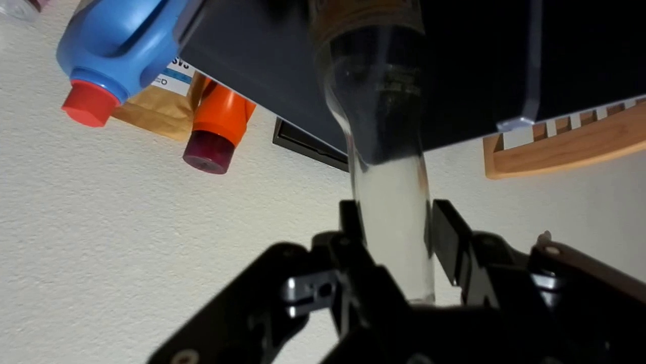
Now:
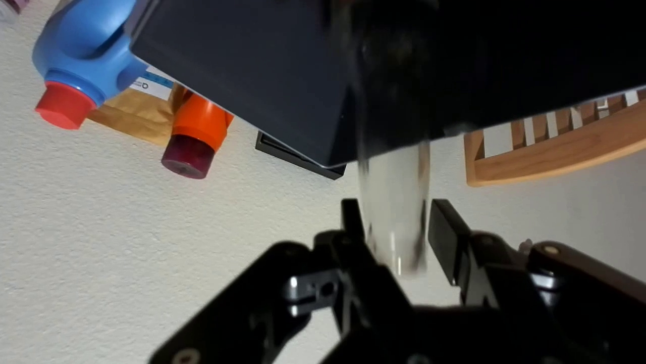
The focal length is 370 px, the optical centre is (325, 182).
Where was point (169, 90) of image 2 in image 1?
[188, 85]
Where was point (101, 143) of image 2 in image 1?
[122, 139]
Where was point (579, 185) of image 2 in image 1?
[599, 176]
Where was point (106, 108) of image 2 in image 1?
[127, 105]
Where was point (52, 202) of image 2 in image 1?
[77, 198]
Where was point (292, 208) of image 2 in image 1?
[310, 201]
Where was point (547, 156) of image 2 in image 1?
[569, 148]
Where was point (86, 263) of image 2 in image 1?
[111, 257]
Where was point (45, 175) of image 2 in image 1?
[69, 172]
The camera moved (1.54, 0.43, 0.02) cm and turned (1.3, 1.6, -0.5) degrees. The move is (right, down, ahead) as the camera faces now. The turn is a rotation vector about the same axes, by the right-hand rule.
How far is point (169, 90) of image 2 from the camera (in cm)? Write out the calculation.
In image 1: (188, 85)
Lens distortion: small
Without the rotation = (188, 85) rotated by (-1.3, -1.6, 0.5) degrees = (178, 92)
Shift in x = 178 - 169 = 9 px, too small to triangulate
Estimated depth ≈ 68.1 cm
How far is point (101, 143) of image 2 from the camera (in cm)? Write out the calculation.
In image 1: (122, 139)
Lens distortion: small
Without the rotation = (122, 139) rotated by (-1.3, -1.6, 0.5) degrees = (109, 145)
Shift in x = 109 - 101 = 8 px, too small to triangulate
Estimated depth ≈ 66.2 cm
